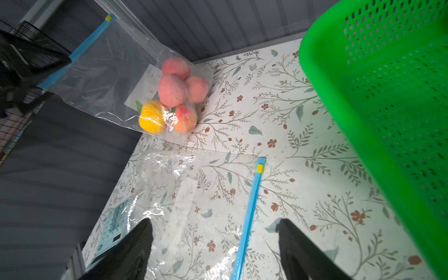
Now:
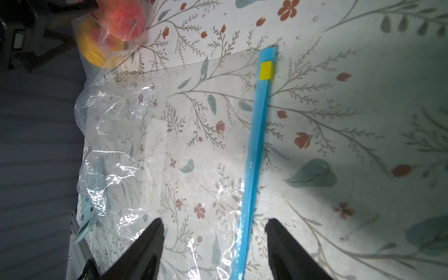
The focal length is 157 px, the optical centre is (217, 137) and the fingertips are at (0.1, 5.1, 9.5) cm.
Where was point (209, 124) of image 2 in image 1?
[226, 188]
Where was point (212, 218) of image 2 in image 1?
[219, 252]
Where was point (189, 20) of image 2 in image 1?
[222, 129]
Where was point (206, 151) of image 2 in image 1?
[222, 205]
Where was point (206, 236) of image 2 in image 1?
[213, 265]
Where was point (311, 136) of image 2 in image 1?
[278, 205]
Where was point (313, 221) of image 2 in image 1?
[277, 253]
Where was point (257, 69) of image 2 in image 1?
[255, 165]
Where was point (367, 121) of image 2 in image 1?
[300, 202]
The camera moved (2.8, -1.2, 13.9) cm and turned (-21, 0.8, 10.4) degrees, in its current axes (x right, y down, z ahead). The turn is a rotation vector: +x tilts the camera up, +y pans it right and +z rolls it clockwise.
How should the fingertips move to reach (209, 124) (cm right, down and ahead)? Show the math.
Match in image 1: (226, 188)
Lens distortion: small
With the camera's turn undone = (226, 188) rotated by (21, -0.8, -10.4) degrees = (227, 127)
Disparity in x = 227 - 209 = 18 px
Pixels from centre = 227 - 217 = 10 px
Depth = (focal length * move right - pixels from centre * move ahead) / disparity = (157 * 2.8 - 10 * 13.9) / 18 = (439.6 - 139) / 18 = 300.6 / 18 = 16.7 cm
Right of the camera = (x - centre x) * depth / focal length = (209 - 217) * 16.7 / 157 = -0.9 cm
Down from the camera = (y - centre y) * depth / focal length = (124 - 137) * 16.7 / 157 = -1.4 cm
Offset = (right, down, depth) - fingertips = (-0.9, -1.4, 16.7) - (0.1, 5.1, 9.5) = (-1.0, -6.5, 7.2) cm
Between the fingers? no
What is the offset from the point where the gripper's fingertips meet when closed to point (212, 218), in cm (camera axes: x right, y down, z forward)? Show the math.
Match in image 1: (219, 252)
Lens distortion: small, but non-square pixels can throw off triangulation
Estimated depth ~ 16.9 cm
Right of the camera ~ -0.5 cm
Down from the camera ~ 8.2 cm
Offset = (right, down, depth) - fingertips = (-0.5, 8.2, 16.9) - (0.1, 5.1, 9.5) = (-0.6, 3.1, 7.4) cm
Between the fingers? no
